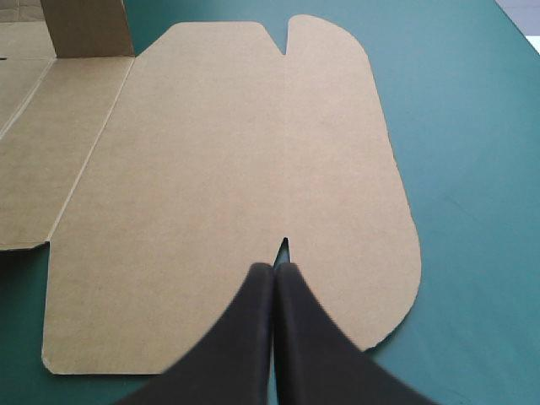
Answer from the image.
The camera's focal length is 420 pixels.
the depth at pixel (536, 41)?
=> It's 52.6 cm away.
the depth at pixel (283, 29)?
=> It's 54.8 cm away.
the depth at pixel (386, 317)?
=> It's 27.7 cm away.
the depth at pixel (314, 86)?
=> It's 46.1 cm away.
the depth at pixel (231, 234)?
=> It's 32.3 cm away.
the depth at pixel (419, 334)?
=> It's 27.0 cm away.
